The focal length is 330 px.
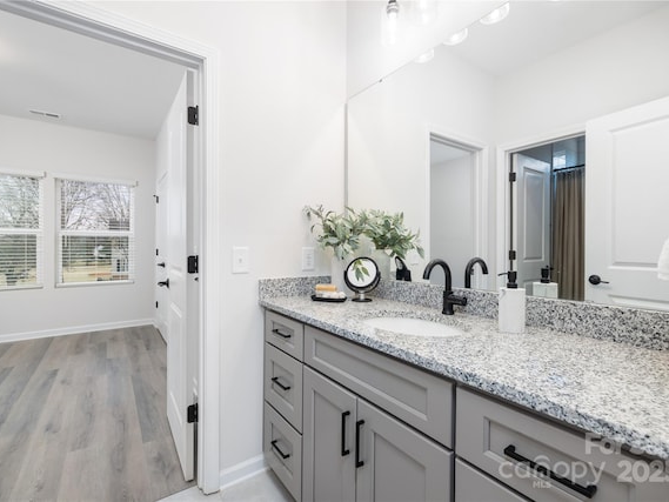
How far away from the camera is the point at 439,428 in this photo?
0.80 metres

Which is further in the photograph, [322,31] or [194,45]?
[322,31]

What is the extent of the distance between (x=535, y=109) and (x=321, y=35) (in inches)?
50.1

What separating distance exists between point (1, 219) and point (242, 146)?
164 inches

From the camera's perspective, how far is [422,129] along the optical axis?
5.38ft

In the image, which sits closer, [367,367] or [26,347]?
[367,367]

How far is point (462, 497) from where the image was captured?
752 millimetres

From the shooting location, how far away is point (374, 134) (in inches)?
73.9

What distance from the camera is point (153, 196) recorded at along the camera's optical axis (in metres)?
4.78

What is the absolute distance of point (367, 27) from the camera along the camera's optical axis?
1.88m

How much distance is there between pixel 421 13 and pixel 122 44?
4.32ft

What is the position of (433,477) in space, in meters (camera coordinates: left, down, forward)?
(-0.24, 0.55, 0.81)

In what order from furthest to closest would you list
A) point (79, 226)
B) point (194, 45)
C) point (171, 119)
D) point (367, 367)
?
point (79, 226), point (171, 119), point (194, 45), point (367, 367)

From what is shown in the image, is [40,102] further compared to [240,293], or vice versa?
[40,102]

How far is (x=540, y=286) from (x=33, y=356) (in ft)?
14.8

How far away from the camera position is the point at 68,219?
14.1ft

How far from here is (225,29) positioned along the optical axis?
156cm

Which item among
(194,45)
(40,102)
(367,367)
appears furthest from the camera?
(40,102)

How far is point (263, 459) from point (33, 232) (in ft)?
14.2

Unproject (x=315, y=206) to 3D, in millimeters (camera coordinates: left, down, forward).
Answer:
(107, -253, 1888)

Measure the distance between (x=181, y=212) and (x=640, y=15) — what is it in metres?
1.87

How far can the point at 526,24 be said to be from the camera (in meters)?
1.24

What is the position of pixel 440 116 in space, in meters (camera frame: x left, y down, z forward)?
(-0.49, -0.62, 1.55)
